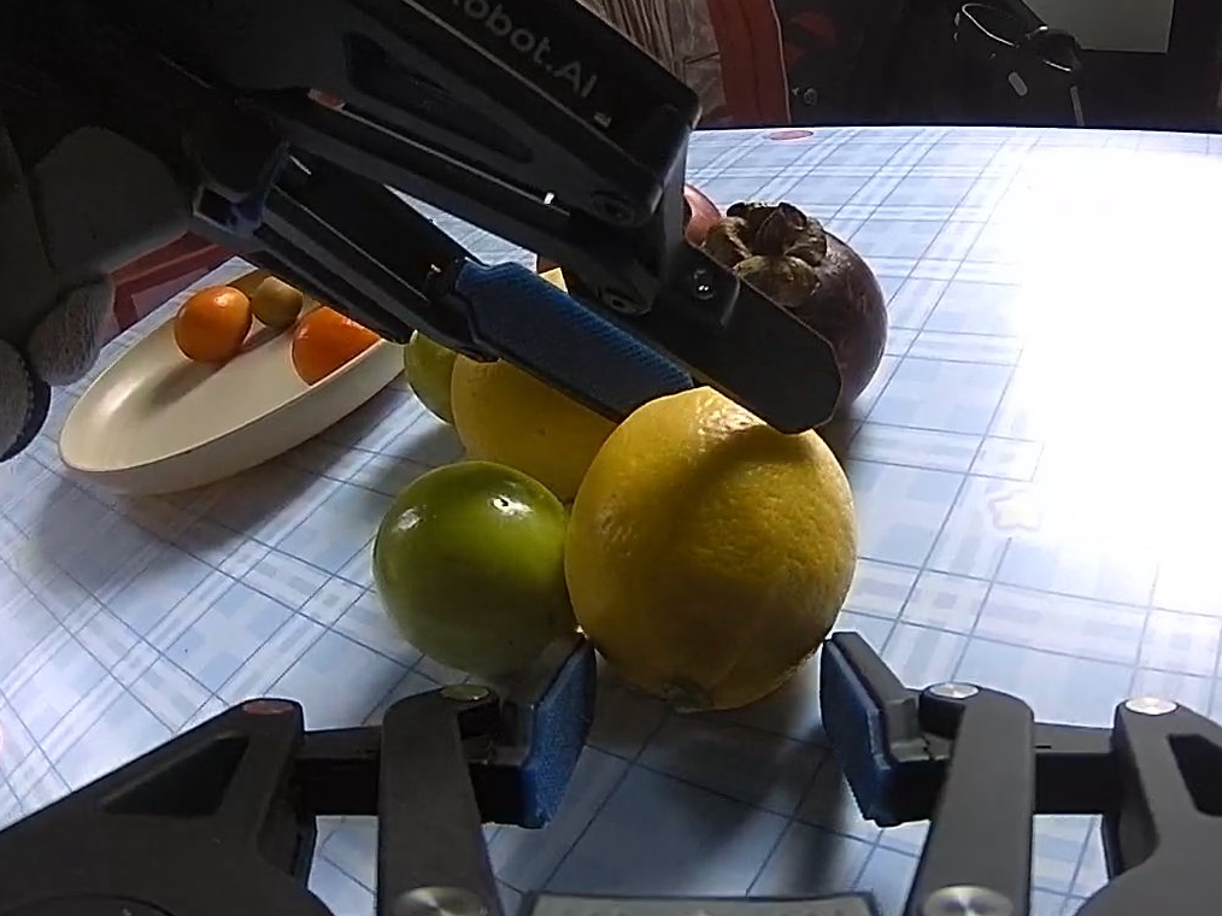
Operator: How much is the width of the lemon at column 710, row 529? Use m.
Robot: 0.046m.
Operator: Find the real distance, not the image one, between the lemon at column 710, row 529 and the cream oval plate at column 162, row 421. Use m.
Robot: 0.329m.
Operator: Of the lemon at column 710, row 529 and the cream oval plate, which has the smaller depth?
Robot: The lemon.
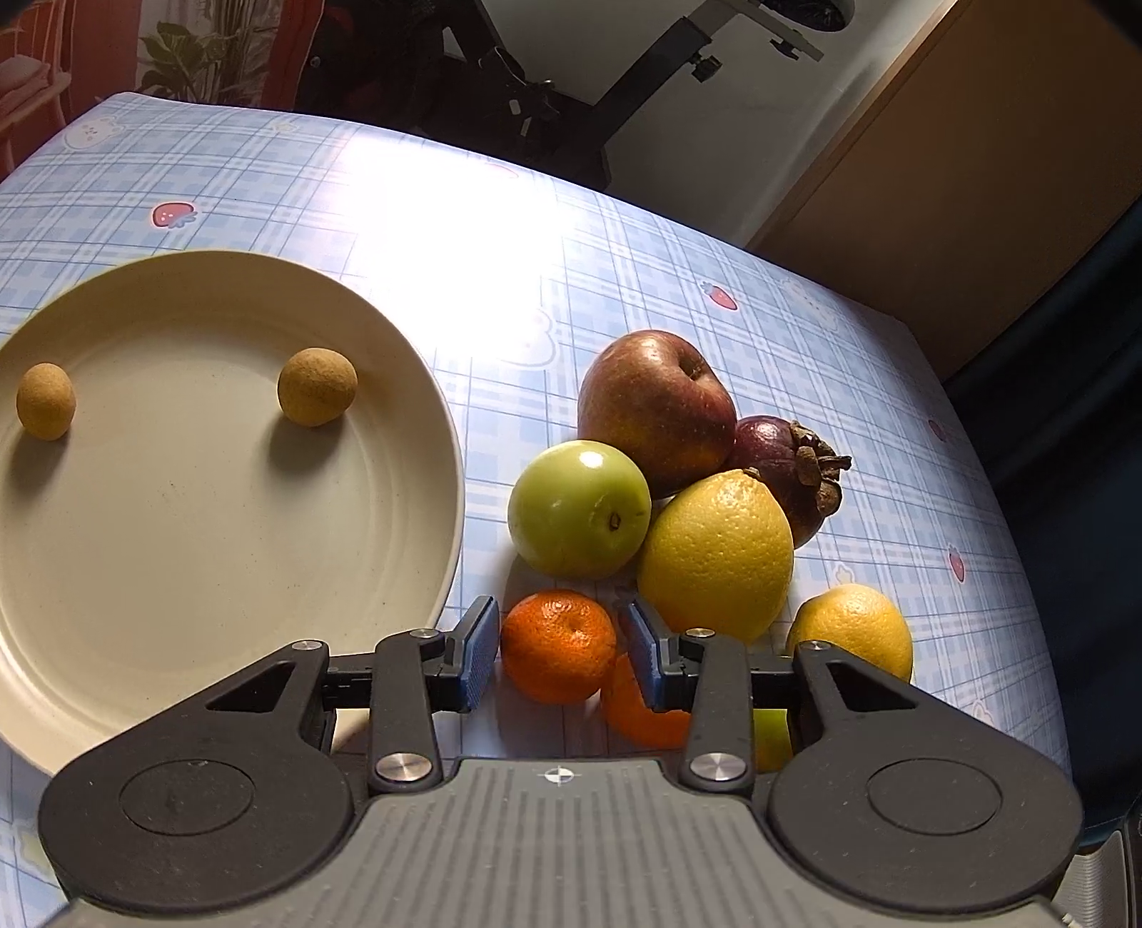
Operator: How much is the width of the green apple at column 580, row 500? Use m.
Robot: 0.046m.
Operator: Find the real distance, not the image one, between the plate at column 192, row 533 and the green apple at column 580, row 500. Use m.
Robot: 0.125m.
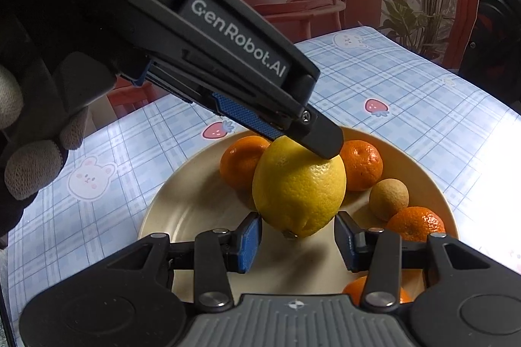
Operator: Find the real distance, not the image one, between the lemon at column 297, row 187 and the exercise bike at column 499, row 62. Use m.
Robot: 1.052m.
